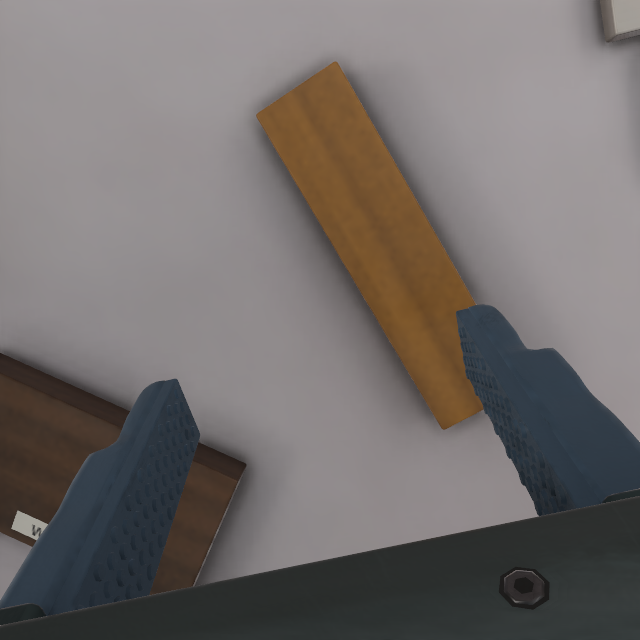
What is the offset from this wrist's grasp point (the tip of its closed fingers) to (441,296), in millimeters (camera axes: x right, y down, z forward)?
(52, -25, 84)

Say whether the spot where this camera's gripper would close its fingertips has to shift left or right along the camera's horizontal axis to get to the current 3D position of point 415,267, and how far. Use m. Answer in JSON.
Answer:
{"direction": "right", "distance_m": 0.040}

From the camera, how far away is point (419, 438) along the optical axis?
0.268 meters

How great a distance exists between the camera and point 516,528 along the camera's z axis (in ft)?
0.199

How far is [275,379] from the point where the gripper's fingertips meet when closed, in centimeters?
12.1

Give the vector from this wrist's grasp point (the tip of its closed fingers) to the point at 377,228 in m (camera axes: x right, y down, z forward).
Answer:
(0.024, -0.054, 0.081)

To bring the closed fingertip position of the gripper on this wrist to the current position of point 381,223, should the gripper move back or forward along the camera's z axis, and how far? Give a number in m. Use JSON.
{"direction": "forward", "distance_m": 0.081}

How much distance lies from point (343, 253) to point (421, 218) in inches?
1.41

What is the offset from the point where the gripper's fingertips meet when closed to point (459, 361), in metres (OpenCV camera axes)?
(0.060, 0.003, 0.088)

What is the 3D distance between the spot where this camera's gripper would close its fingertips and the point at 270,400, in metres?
0.125

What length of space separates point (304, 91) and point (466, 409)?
0.152m

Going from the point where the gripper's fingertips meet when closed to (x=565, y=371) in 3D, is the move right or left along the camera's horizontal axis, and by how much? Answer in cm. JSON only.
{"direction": "right", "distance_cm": 4.7}

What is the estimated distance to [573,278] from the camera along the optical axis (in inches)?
9.77

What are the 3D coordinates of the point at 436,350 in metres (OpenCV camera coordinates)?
(0.051, 0.013, 0.240)

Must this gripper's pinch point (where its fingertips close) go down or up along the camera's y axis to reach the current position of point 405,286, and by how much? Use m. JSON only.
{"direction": "up", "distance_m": 0.030}

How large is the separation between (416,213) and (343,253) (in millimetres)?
35

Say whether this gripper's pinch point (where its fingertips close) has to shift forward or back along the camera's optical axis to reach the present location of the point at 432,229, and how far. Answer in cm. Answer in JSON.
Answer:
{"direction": "forward", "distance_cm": 8.0}

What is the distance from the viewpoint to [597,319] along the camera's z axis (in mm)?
250

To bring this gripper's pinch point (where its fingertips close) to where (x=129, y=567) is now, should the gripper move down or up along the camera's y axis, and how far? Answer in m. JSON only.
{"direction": "down", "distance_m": 0.032}

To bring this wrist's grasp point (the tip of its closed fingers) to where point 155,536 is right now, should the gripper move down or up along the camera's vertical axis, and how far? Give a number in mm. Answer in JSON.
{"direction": "down", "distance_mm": 31}
